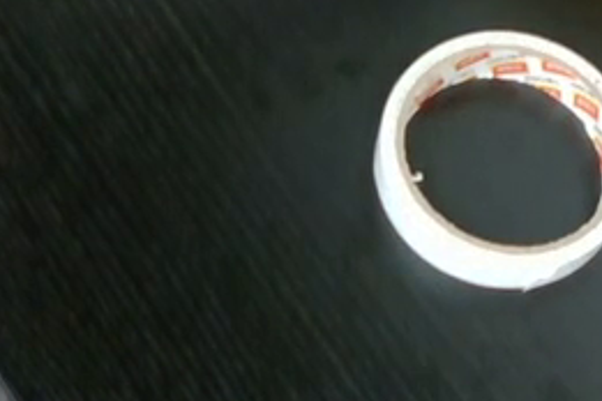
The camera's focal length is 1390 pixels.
Is the tape roll too wide for the robot's fingers, which open to 20 cm?
Answer: No
Identify the direction, left or right, in which the tape roll must move to be horizontally centred in the picture.
Answer: left
